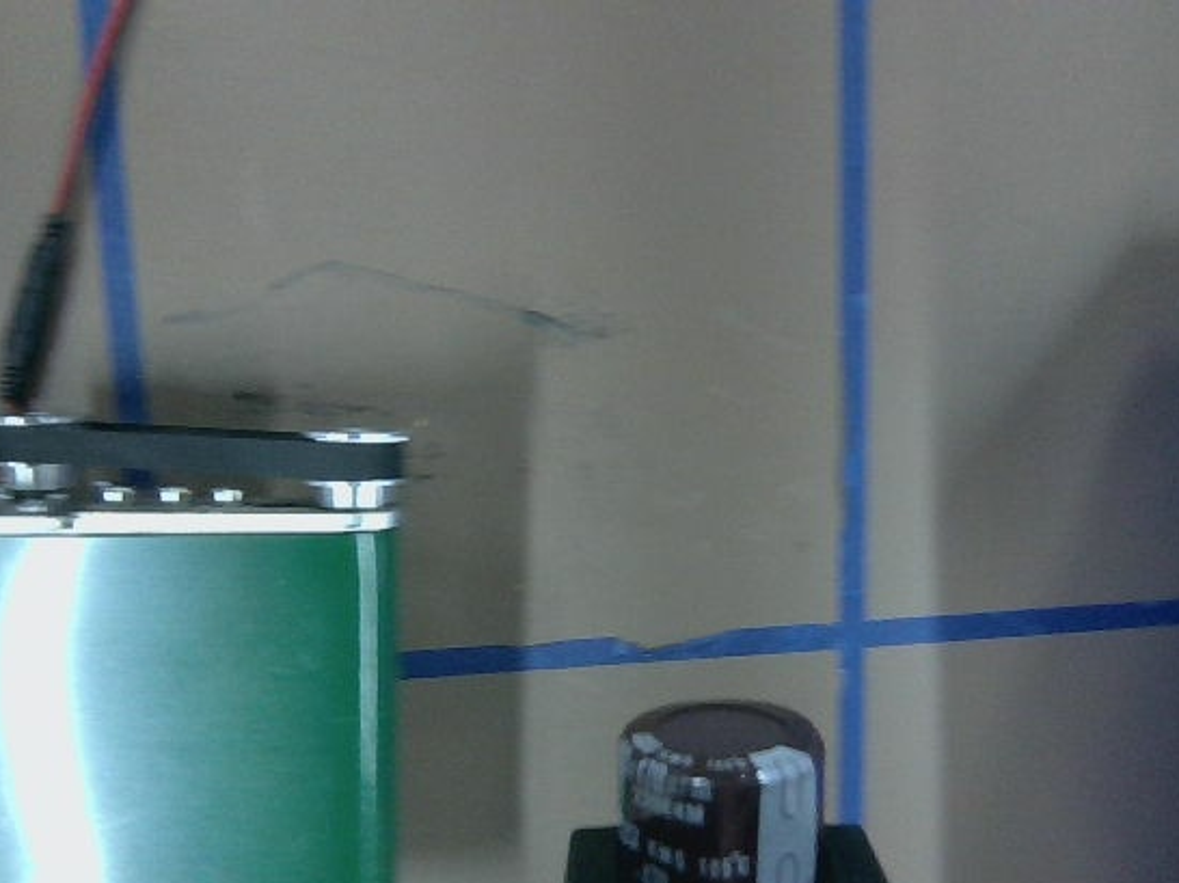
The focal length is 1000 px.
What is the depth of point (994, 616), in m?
0.359
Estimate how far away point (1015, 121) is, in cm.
33.2
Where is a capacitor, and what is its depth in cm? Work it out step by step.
Position in the image: (720, 782)
Edges: (618, 868), (815, 868)
Span in pixels = 815 − 618 = 197 px
Physical span ≈ 2.8 cm
Depth = focal length × physical span ÷ span in pixels = 1000 × 2.8 ÷ 197 = 14.2 cm
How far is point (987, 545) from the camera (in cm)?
35.4
